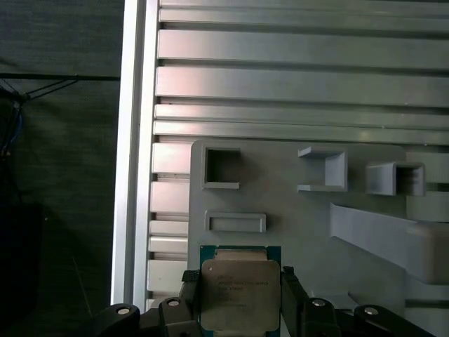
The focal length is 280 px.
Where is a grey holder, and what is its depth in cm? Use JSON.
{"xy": [393, 178], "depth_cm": 23.9}
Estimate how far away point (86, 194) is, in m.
1.139
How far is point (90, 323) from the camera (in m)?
0.095
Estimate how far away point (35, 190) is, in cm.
113.8
